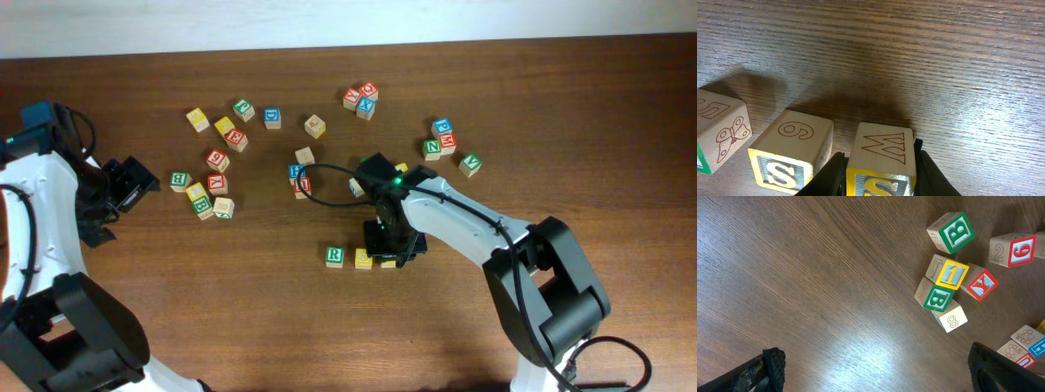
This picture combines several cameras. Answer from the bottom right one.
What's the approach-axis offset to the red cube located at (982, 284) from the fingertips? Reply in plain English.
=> Only counting the approach direction, the red cube located at (982, 284) is forward of the fingertip plane by 0.117 m.
